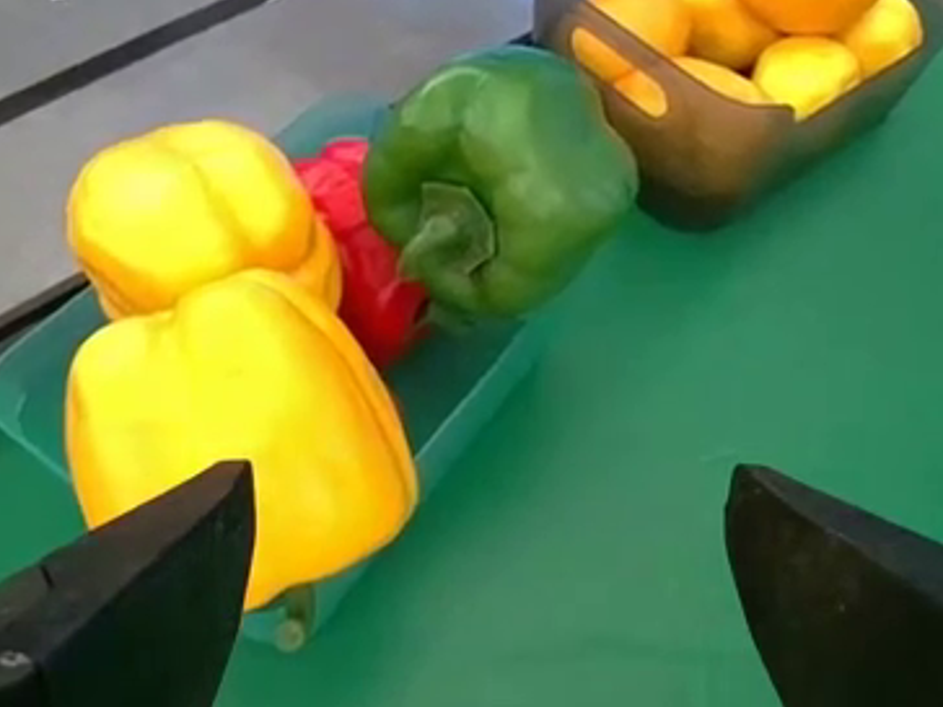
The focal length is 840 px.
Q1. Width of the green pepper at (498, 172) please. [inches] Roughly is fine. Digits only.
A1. 3

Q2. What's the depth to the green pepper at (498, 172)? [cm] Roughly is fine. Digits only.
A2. 23

